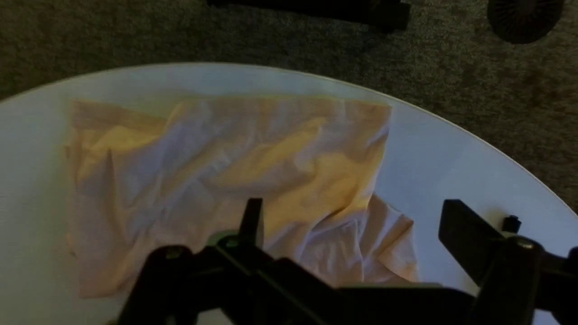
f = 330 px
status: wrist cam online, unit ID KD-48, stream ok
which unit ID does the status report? KD-48
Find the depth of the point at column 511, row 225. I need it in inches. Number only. 16.0
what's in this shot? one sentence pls A wrinkled cloth lies on a white table with a curved edge, with black gripper parts in the foreground and dark carpet behind.
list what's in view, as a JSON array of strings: ["cloth", "table", "gripper", "carpet", "dark round object on the floor"]
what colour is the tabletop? white
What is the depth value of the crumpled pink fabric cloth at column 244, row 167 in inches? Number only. 16.1
